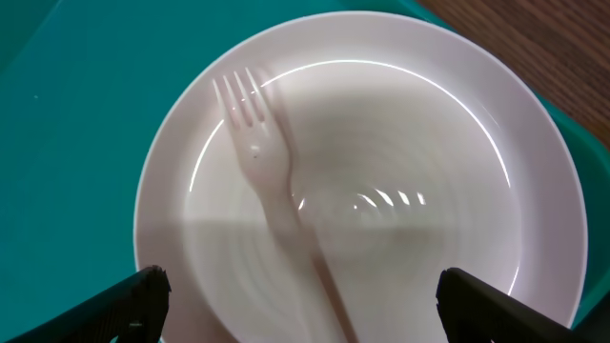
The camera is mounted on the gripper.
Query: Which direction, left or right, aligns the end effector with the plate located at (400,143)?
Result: Should be right.
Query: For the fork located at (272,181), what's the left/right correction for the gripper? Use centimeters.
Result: Something like 1.5 centimeters to the left.
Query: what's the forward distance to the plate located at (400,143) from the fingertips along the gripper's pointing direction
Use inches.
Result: The plate located at (400,143) is 2.6 inches ahead.
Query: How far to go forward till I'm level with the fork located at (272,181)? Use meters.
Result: I'd say 0.064 meters.
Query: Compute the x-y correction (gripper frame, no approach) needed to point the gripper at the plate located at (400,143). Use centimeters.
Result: It's 4.6 centimeters to the right and 2.2 centimeters up.
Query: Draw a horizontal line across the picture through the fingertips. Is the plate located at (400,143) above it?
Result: Yes.
